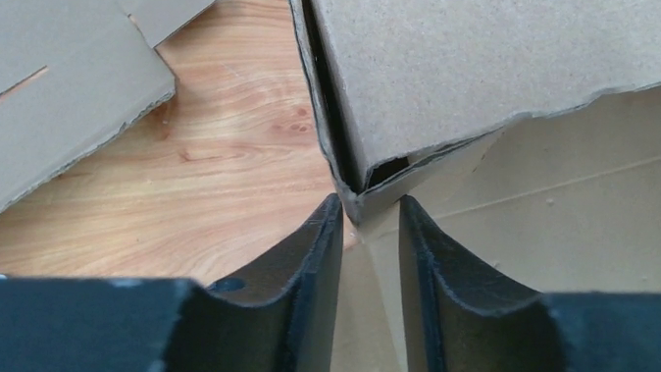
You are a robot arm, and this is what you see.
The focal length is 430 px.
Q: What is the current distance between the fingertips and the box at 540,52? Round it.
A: 8 cm
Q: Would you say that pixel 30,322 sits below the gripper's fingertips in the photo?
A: yes
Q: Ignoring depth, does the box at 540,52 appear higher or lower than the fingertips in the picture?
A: higher
